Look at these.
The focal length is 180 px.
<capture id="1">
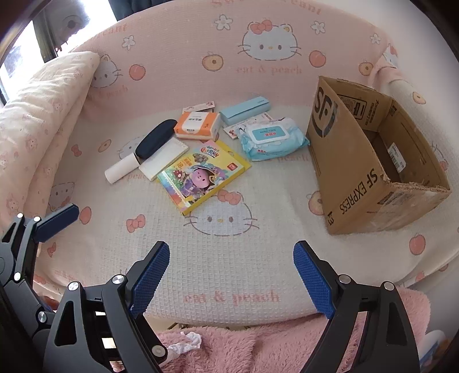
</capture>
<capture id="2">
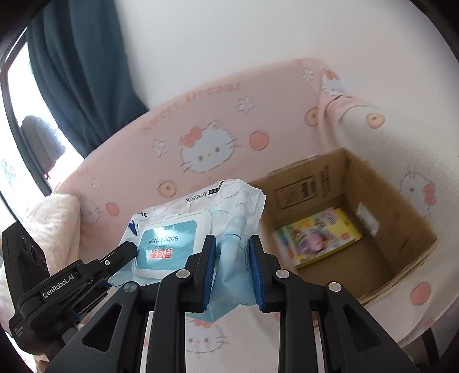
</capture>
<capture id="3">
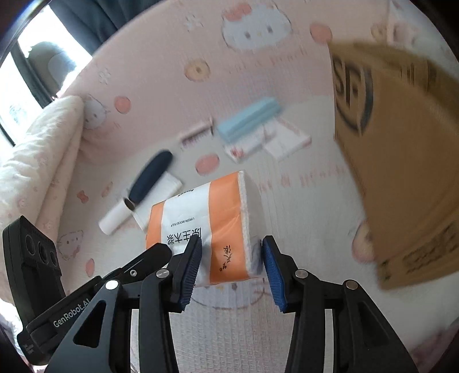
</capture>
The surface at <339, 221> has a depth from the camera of 213 millimetres.
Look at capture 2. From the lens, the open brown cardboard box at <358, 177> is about 309 millimetres away.
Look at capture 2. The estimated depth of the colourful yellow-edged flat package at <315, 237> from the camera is 387 millimetres.
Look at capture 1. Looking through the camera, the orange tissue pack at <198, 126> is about 428 millimetres away.
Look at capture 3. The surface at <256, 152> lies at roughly 345 millimetres from the camera.
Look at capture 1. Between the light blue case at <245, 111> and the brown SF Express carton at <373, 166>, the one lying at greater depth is the light blue case.
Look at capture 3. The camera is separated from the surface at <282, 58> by 334 millimetres.
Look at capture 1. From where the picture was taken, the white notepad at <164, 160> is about 432 millimetres away.
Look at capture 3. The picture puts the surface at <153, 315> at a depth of 50 millimetres.
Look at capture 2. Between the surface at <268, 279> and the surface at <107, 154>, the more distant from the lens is the surface at <107, 154>.
